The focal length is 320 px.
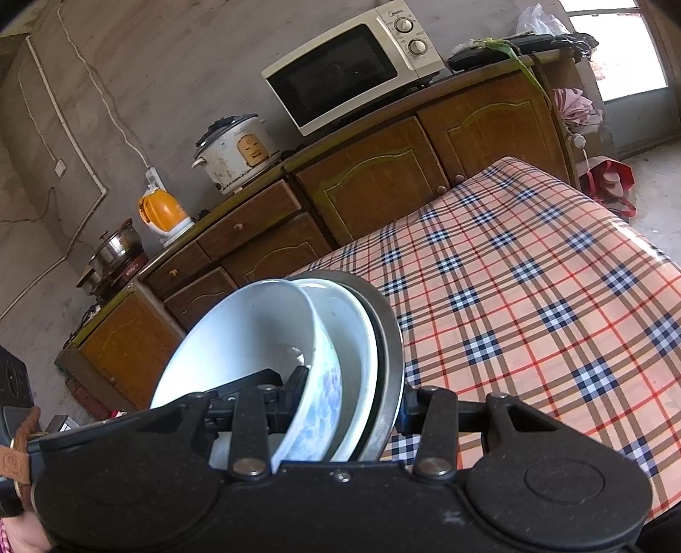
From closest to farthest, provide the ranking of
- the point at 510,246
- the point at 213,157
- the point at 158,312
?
the point at 510,246, the point at 213,157, the point at 158,312

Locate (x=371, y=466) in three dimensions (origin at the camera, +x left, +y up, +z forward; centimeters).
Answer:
(-0.6, -3.3, 5.7)

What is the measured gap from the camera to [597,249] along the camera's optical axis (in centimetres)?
32.3

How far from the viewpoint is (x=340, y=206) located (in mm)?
867

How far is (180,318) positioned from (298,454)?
130.5 centimetres

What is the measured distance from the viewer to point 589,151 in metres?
0.859

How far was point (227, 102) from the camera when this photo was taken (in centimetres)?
112.3

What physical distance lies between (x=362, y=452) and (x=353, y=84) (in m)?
0.900

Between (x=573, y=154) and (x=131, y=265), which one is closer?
(x=573, y=154)

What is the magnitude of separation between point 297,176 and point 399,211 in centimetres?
30.3

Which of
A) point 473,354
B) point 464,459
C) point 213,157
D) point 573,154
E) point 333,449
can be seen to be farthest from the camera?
point 213,157

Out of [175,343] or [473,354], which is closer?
[473,354]

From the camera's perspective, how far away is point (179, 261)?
1028 millimetres

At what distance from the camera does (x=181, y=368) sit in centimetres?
16.6

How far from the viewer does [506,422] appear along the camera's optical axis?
0.223ft

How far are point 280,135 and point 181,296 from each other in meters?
0.777

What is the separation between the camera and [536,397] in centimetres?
25.4

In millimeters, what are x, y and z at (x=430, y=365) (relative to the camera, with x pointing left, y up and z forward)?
(-106, -80, 365)

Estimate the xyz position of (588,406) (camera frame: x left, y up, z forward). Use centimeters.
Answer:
(-22.5, -9.8, 21.2)

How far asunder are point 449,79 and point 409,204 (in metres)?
0.373

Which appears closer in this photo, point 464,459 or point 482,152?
point 464,459

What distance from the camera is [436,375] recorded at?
349 millimetres

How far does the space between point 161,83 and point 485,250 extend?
1543 mm
